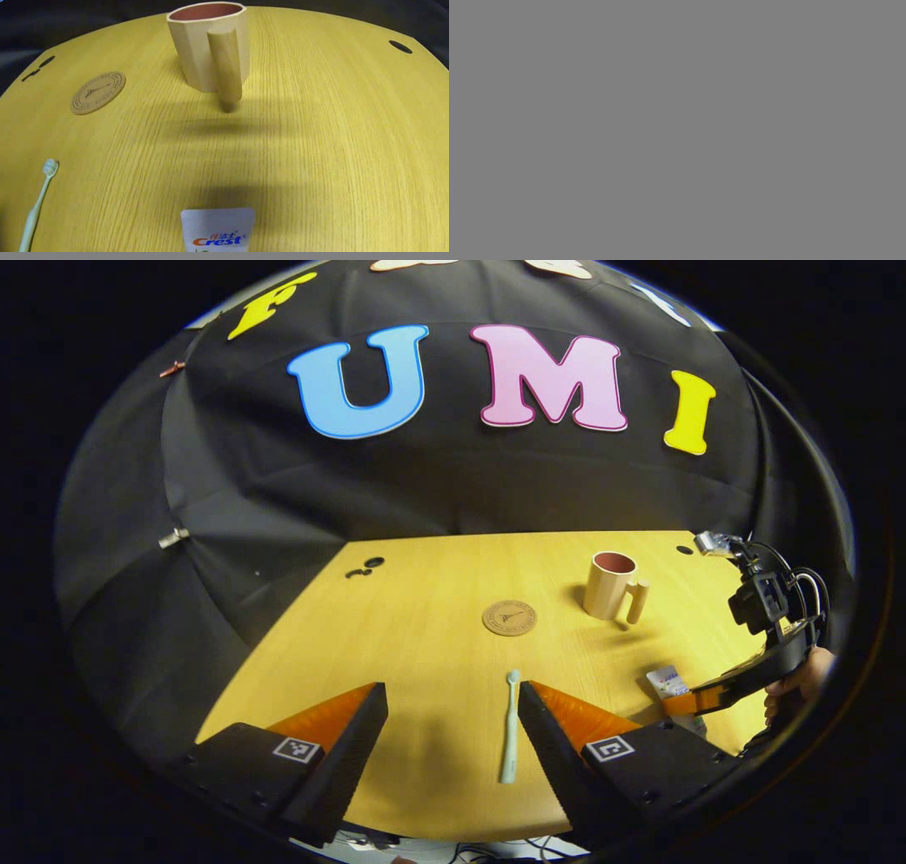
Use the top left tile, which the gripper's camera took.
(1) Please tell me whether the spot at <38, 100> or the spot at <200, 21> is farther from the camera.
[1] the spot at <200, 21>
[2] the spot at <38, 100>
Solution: [2] the spot at <38, 100>
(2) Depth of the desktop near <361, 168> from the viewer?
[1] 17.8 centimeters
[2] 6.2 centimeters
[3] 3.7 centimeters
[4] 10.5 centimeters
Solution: [1] 17.8 centimeters
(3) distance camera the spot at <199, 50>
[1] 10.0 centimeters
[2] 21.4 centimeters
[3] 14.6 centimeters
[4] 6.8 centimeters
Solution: [2] 21.4 centimeters
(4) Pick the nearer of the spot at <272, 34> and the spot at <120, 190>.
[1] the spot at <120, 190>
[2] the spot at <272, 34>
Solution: [1] the spot at <120, 190>
